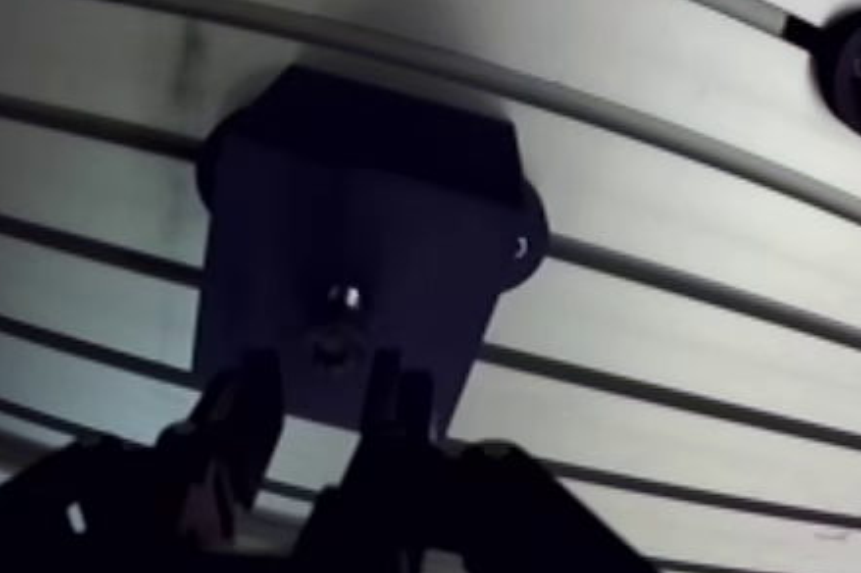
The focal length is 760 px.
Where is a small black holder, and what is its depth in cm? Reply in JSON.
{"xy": [375, 205], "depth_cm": 17.5}
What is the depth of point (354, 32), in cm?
22.3
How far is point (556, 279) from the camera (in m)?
0.266
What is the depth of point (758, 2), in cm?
21.7
